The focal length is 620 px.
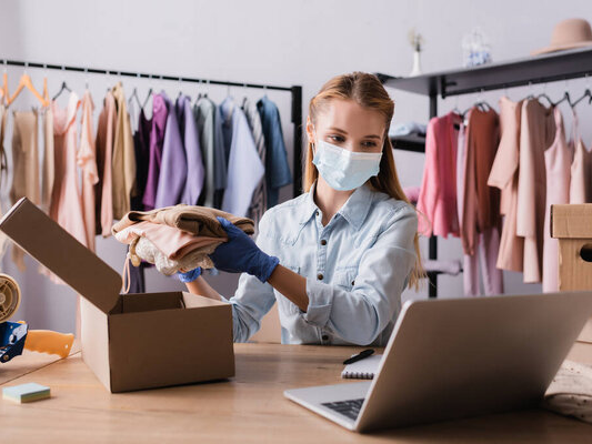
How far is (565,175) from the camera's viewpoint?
2.50 metres

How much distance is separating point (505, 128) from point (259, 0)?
1735 millimetres

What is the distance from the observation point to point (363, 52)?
3.51 m

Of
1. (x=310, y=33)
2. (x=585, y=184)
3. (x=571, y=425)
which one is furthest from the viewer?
(x=310, y=33)

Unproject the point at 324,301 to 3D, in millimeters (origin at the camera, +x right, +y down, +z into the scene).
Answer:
(56, 153, 1199)

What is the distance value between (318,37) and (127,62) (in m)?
1.13

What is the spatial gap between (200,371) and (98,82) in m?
2.99

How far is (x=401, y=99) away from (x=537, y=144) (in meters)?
1.04

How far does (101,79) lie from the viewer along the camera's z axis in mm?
3572

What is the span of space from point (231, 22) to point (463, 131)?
5.32 ft

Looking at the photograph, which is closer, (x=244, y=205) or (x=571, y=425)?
(x=571, y=425)

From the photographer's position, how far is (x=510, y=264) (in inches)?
102

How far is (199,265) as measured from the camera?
42.0 inches

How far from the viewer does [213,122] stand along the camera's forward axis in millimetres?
3060

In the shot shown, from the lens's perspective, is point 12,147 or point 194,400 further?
point 12,147

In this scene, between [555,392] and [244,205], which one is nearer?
[555,392]

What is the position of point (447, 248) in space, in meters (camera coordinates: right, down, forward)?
(0.81, 0.14, 3.35)

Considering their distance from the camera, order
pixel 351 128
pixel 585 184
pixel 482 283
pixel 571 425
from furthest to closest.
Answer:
1. pixel 482 283
2. pixel 585 184
3. pixel 351 128
4. pixel 571 425

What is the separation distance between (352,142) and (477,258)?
5.26 feet

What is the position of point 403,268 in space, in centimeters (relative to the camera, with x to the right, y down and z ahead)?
(23, 10, 134)

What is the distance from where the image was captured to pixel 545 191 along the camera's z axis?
8.50 feet

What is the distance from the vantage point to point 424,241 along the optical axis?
337 cm

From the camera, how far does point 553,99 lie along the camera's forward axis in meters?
3.03
